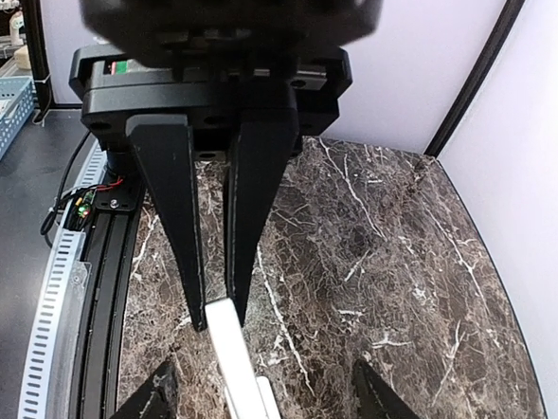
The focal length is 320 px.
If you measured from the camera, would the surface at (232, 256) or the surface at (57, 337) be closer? The surface at (232, 256)
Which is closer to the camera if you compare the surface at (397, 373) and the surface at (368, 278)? The surface at (397, 373)
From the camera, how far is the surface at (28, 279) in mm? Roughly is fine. 353 millimeters
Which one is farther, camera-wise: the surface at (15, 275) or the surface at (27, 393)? The surface at (15, 275)
